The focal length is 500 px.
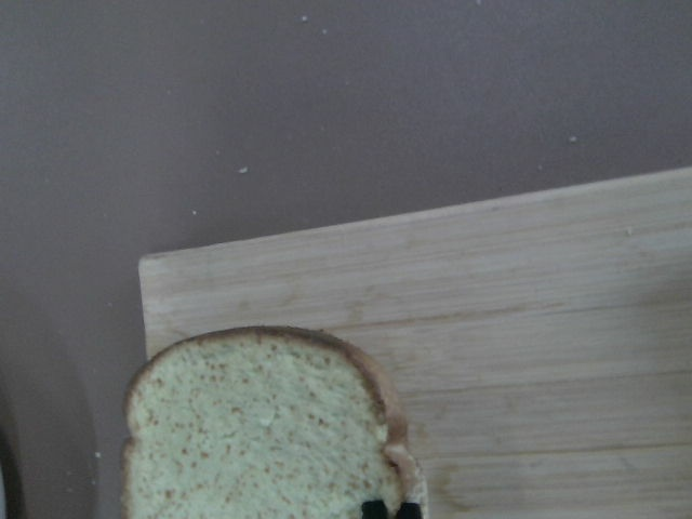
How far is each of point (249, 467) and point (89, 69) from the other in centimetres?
20.4

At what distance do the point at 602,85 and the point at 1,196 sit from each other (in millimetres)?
278

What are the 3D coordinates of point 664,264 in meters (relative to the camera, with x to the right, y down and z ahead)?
(0.104, 0.002, 0.164)

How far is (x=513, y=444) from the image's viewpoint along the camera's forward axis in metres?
0.172

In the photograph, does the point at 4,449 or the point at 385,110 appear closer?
the point at 385,110

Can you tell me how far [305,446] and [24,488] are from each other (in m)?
0.177

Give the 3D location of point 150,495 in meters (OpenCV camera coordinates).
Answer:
(-0.059, 0.071, 0.149)

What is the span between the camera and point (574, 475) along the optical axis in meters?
0.167

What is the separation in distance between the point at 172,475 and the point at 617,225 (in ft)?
0.535

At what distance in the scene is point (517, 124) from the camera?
0.635 feet

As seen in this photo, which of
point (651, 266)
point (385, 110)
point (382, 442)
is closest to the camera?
point (382, 442)

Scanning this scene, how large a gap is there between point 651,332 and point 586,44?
109 millimetres

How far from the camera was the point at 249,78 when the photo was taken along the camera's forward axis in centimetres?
22.1

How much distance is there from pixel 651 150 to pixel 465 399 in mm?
113

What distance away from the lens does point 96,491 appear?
226 millimetres

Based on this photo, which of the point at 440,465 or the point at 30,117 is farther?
the point at 30,117

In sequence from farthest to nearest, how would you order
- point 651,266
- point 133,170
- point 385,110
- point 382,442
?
point 133,170 > point 385,110 > point 651,266 > point 382,442

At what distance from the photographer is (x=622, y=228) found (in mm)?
168

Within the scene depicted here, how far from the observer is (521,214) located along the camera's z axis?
17.5cm

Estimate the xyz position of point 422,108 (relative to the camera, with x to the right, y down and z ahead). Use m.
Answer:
(0.030, -0.061, 0.203)

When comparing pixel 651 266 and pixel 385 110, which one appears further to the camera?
pixel 385 110

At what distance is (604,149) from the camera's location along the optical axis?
0.609ft

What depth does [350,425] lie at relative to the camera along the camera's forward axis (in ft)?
0.463
